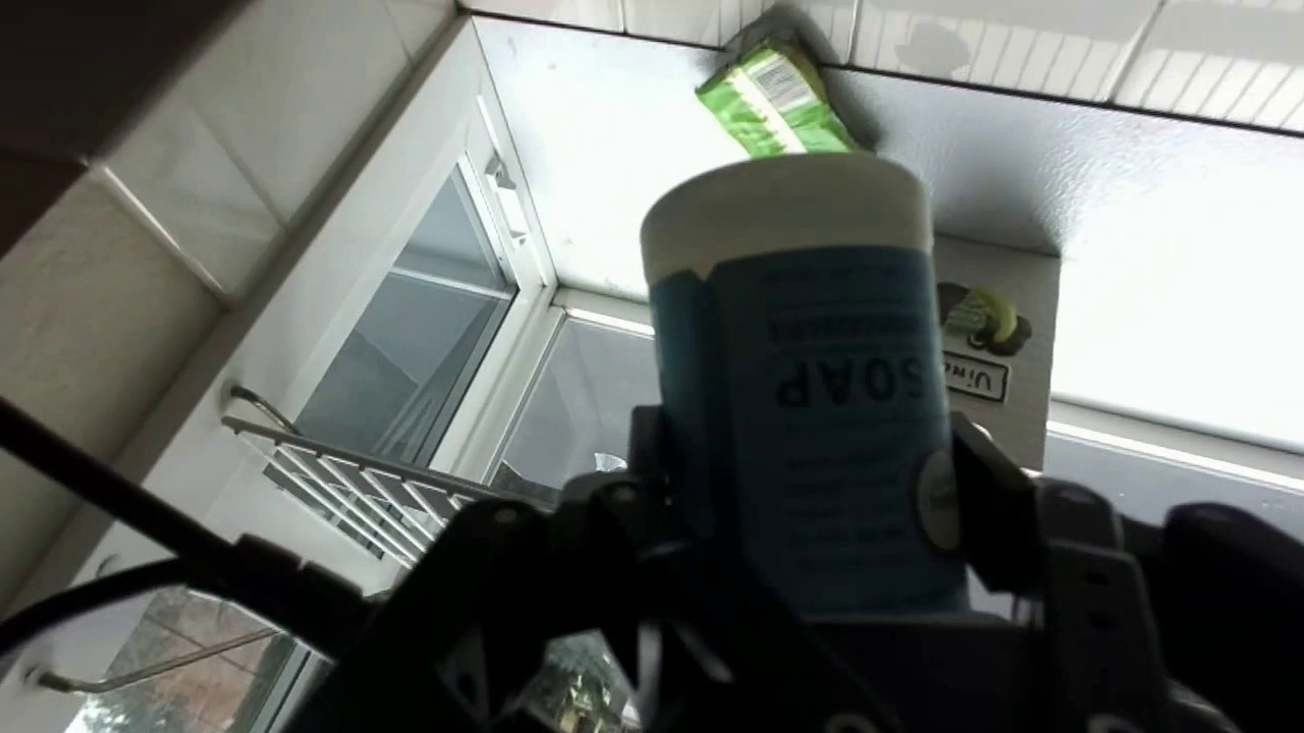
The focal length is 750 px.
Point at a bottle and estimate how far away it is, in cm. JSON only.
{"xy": [790, 237], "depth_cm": 13.5}
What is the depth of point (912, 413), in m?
0.13
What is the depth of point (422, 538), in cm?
58.9
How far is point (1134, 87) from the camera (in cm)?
43.2
